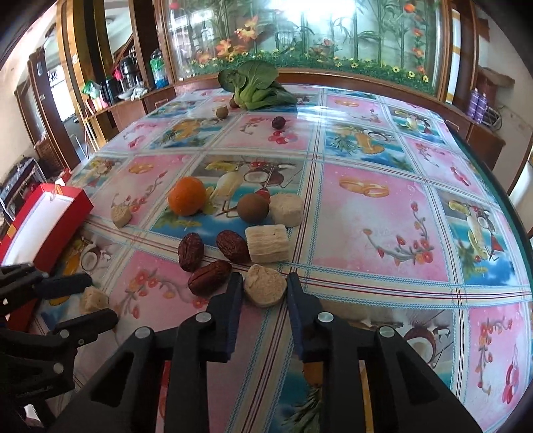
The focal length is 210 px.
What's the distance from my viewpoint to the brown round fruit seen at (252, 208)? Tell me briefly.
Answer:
Depth: 5.9 in.
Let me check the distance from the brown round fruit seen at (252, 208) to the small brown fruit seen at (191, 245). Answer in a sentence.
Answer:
My estimate is 2.0 in.
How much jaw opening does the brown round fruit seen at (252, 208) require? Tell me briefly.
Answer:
Probably around 0.9 in.
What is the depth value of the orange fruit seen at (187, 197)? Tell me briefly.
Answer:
Maybe 6.0 in.
